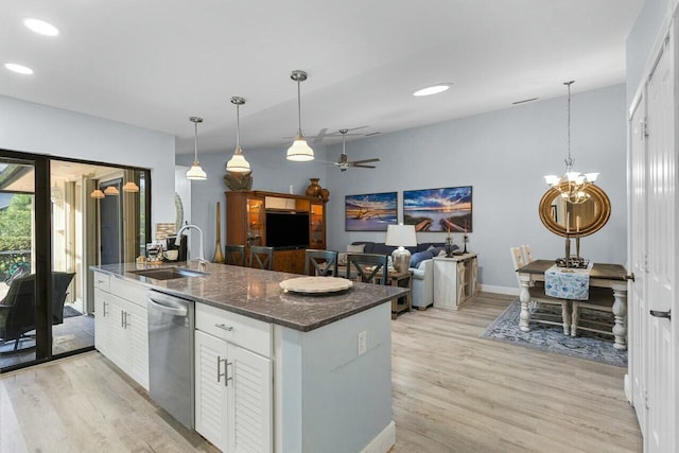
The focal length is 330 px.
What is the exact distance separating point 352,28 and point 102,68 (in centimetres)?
191

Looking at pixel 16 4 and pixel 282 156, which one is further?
pixel 282 156

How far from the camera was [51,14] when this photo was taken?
188cm

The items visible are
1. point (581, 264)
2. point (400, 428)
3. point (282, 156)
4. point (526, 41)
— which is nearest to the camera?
point (400, 428)

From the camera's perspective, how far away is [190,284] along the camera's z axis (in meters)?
2.23

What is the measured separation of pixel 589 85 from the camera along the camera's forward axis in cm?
465

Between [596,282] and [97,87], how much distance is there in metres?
5.03

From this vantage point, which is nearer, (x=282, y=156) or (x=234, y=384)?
(x=234, y=384)

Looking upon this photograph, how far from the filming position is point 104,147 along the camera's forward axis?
3596 millimetres

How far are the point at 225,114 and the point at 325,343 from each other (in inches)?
119

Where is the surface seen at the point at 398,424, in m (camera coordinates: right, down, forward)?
(0.37, 1.25, 2.10)

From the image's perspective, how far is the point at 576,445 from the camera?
1.90m

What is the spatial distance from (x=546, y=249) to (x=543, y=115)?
2191 mm

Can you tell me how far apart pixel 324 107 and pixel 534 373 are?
3.41 metres

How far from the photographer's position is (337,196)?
8.12 metres

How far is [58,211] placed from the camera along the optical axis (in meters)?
3.30

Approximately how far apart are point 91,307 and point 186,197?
2660mm

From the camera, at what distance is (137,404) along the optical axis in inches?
93.4

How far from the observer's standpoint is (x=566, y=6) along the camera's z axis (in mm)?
2354

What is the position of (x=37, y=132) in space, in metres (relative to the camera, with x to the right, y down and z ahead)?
(-2.84, -0.89, 3.14)

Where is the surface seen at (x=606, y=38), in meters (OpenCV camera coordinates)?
(2.36, -1.66, 2.95)

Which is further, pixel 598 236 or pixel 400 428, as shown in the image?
pixel 598 236

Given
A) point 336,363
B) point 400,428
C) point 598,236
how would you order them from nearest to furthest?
1. point 336,363
2. point 400,428
3. point 598,236
